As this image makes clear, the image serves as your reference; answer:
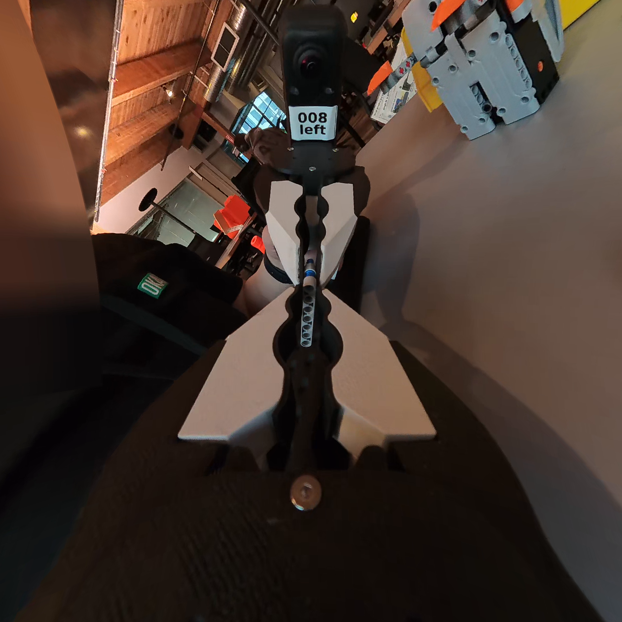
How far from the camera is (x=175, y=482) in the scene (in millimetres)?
55

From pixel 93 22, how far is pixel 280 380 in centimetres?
372.6

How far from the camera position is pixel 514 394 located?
0.356 ft

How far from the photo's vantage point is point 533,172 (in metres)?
0.166

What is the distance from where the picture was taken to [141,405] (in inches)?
9.00

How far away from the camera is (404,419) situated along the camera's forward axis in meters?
0.068

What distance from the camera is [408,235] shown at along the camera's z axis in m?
0.235

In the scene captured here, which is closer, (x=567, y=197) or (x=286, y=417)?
(x=286, y=417)

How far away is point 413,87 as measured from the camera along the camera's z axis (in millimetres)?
1171

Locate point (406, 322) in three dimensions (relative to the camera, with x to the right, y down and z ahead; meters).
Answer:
(0.065, 0.008, 0.178)

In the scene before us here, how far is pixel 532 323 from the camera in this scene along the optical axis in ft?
0.387

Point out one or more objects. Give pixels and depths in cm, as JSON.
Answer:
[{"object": "blue pin", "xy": [309, 266], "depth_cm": 15.9}, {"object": "large grey brick model", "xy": [484, 74], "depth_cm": 19.1}, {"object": "light grey holed beam", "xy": [307, 319], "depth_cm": 14.6}]

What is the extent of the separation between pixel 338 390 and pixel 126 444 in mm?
55

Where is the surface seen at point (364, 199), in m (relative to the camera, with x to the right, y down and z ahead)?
(0.040, -0.082, 0.193)

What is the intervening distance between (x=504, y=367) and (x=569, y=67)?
0.798 ft

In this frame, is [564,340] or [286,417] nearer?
[286,417]

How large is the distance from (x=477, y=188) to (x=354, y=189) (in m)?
0.093

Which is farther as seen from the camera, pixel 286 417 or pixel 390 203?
pixel 390 203
